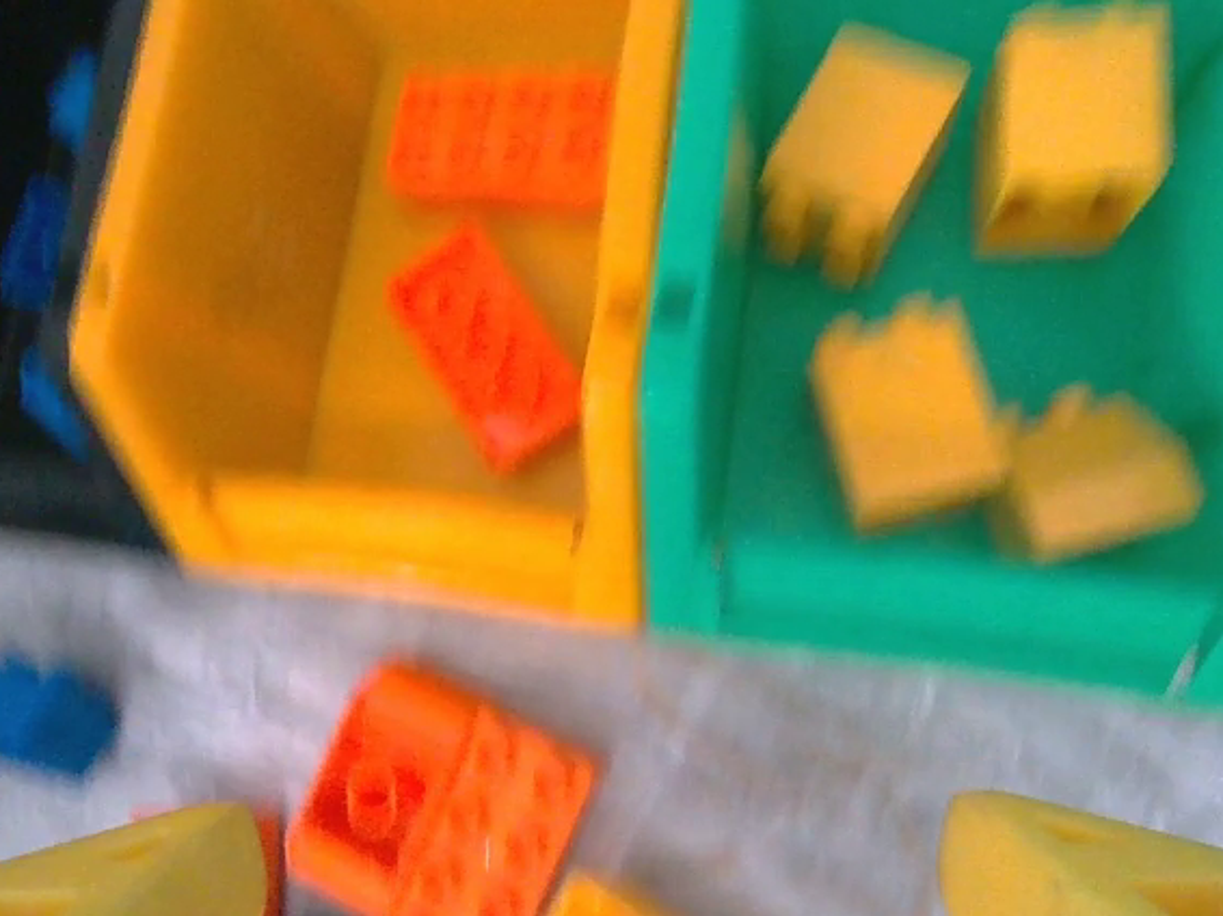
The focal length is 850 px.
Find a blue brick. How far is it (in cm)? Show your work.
Pixel: (50, 722)
Edge pixels: (12, 759), (35, 671)
Apparent span = √((35 - 12)² + (759 - 671)²) = 91 px
Physical span ≈ 2.3 cm
Depth = focal length · physical span / apparent span = 850 · 2.3 / 91 = 21.5 cm
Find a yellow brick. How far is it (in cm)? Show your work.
Pixel: (856, 152)
Edge pixels: (790, 119), (921, 185)
Apparent span = √((921 - 790)² + (185 - 119)²) = 147 px
Physical span ≈ 3.4 cm
Depth = focal length · physical span / apparent span = 850 · 3.4 / 147 = 19.7 cm
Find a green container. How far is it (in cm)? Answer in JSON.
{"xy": [1167, 318], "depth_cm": 19.3}
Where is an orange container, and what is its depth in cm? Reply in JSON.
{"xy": [284, 433], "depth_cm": 23.3}
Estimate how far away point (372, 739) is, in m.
0.21
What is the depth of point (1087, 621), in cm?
16.0
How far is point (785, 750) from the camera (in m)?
0.21
